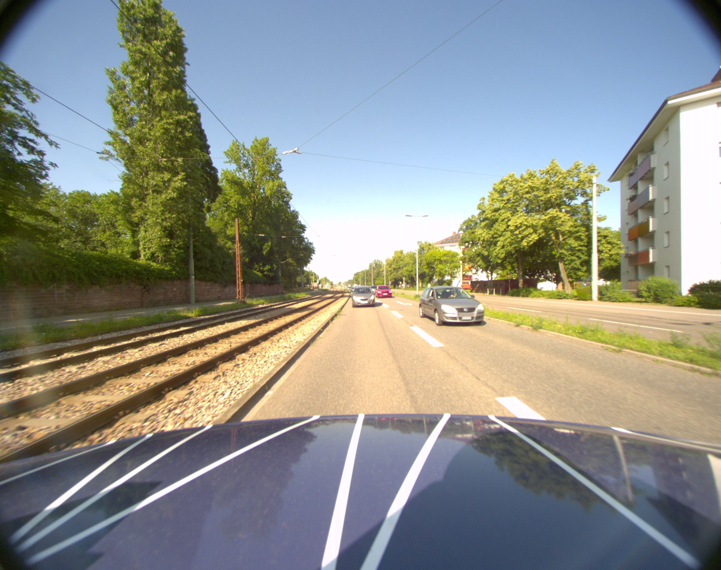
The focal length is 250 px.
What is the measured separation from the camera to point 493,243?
31.2m

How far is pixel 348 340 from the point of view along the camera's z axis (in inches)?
312

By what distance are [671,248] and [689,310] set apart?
8255 millimetres

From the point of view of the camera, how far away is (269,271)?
37.5m

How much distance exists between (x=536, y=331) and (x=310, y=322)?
8478mm

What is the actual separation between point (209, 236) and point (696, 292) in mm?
34370

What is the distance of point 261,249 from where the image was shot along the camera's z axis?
36.5m

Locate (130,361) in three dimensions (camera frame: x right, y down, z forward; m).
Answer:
(-5.41, 1.72, 5.92)

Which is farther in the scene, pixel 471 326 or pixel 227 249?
pixel 227 249

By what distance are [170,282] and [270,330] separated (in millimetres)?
14842

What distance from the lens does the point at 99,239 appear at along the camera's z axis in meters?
42.4

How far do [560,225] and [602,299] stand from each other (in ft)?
23.2

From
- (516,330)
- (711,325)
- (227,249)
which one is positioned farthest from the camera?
(227,249)

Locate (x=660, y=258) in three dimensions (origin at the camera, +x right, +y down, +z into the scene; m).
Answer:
(24.33, -2.38, 20.63)

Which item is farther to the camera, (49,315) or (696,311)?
(696,311)

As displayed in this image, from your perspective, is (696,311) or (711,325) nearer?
(711,325)

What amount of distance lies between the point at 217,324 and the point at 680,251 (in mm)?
29913

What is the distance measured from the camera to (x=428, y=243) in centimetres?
6881

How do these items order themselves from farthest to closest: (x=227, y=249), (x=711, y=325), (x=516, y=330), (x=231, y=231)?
(x=231, y=231) > (x=227, y=249) > (x=711, y=325) > (x=516, y=330)

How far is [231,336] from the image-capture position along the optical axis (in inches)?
329

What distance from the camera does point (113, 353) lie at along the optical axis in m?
6.00

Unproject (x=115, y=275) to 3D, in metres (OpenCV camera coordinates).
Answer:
(-14.63, -0.70, 15.04)

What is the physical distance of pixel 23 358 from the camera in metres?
6.38
